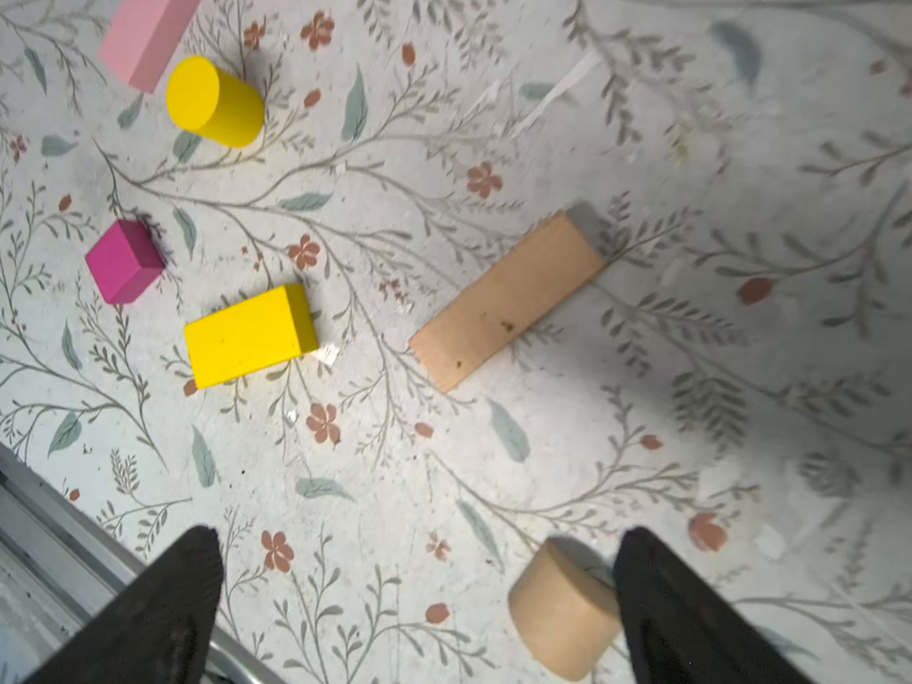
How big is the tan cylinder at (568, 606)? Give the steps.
Physical size ~ 3.4 cm
Edge pixels: (529, 652), (593, 577)
Apparent size = sqrt((593 - 529)**2 + (652 - 577)**2) = 99 px
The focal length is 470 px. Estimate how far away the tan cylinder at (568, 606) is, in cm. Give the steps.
Distance from the camera = focal length * physical size / apparent size = 470 * 3.4 / 99 = 16.1 cm
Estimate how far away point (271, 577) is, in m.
0.224
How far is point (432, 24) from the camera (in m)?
0.199
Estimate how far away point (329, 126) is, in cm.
21.6
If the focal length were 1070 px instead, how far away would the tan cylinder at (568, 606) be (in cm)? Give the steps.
Distance from the camera = focal length * physical size / apparent size = 1070 * 3.4 / 99 = 36.7 cm
